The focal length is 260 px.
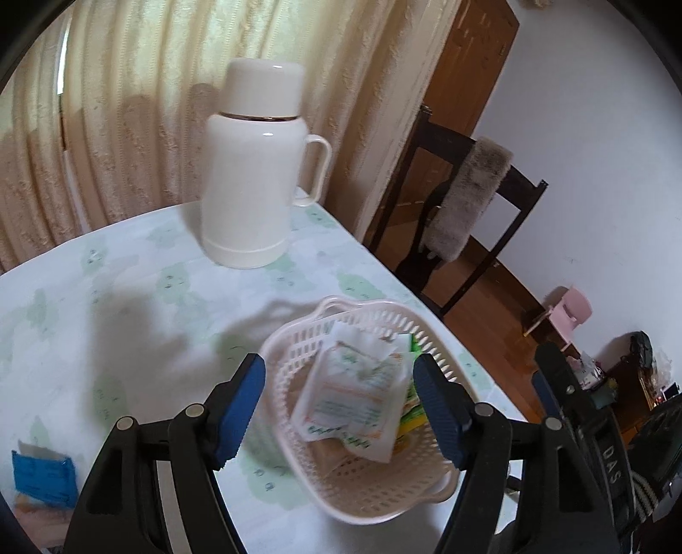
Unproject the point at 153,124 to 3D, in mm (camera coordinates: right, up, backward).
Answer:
(-525, 465, -486)

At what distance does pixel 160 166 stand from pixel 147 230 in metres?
0.48

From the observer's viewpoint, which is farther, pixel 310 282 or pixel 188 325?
pixel 310 282

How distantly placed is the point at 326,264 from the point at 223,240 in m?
0.14

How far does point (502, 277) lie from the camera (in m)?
1.87

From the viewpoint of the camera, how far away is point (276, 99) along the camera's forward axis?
0.19m

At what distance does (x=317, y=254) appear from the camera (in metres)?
0.37

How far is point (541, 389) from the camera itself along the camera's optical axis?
148 mm

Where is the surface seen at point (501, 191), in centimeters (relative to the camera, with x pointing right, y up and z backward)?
(43.6, 26.2, -57.2)

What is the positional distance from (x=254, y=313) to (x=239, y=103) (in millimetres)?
220

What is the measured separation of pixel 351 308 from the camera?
0.755 feet

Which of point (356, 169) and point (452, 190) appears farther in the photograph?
point (356, 169)

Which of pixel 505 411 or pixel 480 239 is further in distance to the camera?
pixel 480 239

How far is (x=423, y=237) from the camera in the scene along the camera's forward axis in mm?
759

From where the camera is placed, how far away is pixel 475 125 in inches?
61.42

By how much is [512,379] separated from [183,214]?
1.74 m

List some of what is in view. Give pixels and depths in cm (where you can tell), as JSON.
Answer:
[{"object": "blue packet", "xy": [43, 477]}, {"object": "pale green-print cloth", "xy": [128, 307], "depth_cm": 22.7}, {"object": "white plastic basket", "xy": [358, 490], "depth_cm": 16.6}, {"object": "white snack packet", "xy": [354, 396], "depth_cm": 19.2}, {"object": "white thermos", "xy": [252, 171], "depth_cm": 23.1}, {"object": "curtain", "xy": [128, 85]}]

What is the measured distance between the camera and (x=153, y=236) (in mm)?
301
